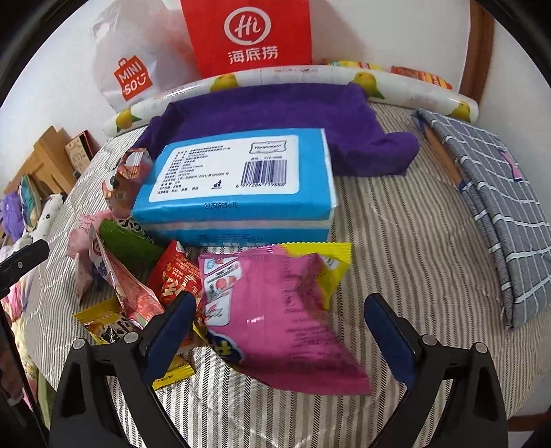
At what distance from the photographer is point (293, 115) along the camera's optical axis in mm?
284

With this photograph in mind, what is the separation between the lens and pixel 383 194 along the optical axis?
0.197 m

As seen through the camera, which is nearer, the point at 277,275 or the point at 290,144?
the point at 277,275

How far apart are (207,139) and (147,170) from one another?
60mm

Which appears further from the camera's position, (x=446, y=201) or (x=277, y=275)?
(x=446, y=201)

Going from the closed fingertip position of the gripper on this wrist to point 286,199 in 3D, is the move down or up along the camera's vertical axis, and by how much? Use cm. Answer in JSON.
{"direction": "up", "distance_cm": 5.7}

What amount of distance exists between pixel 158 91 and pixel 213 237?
0.385 meters

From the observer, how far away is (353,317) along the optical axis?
13.8 centimetres

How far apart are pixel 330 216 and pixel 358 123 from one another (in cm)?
18.5

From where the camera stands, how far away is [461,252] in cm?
15.3

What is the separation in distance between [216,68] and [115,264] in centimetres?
39.9

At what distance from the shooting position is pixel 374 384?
0.110m

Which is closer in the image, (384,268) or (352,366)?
(352,366)

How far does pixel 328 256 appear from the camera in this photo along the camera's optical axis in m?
0.129

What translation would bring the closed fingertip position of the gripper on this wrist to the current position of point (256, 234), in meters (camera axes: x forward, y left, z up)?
(0.027, 0.018, 0.036)

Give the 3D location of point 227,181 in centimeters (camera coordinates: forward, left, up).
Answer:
(13.7, 3.5, 3.6)

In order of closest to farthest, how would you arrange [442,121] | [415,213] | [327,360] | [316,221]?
[327,360]
[316,221]
[415,213]
[442,121]

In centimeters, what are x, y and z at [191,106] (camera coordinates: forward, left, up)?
(31.4, 16.2, 23.4)

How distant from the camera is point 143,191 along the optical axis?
0.146 m

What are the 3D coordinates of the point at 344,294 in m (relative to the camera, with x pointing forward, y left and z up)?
(0.148, -0.048, -0.045)

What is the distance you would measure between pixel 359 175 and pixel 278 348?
19.0 centimetres

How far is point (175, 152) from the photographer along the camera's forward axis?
165mm

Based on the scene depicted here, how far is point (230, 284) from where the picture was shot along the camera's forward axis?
105mm

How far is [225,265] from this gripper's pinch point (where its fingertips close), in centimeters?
3.9

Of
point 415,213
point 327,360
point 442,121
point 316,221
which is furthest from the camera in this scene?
point 442,121

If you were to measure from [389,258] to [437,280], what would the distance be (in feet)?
0.171

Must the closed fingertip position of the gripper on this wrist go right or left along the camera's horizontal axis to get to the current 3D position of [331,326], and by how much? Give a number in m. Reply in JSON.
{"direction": "right", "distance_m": 0.036}
